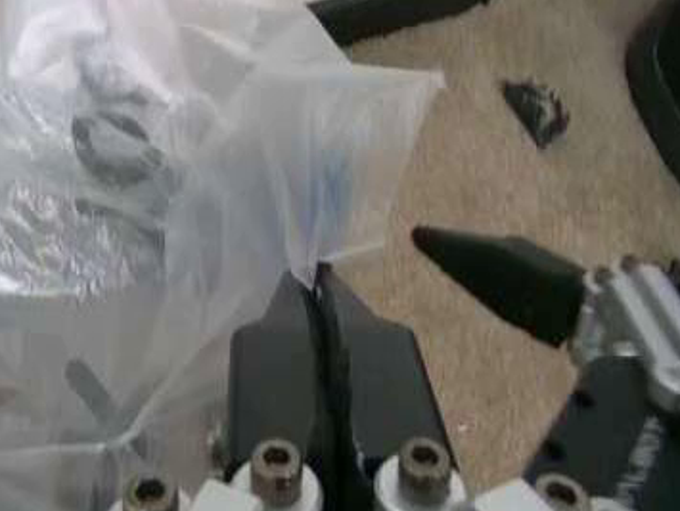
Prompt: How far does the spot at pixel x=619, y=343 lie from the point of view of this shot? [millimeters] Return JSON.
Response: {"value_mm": 192}

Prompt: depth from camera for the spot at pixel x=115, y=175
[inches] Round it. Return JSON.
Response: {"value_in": 7}

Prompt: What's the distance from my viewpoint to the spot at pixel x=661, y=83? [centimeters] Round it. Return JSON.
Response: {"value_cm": 70}

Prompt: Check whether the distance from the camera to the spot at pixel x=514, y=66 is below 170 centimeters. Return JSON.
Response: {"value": true}

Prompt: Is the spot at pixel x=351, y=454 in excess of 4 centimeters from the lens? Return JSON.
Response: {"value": true}

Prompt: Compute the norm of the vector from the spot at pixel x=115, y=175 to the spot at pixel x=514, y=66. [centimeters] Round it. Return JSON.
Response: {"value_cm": 58}

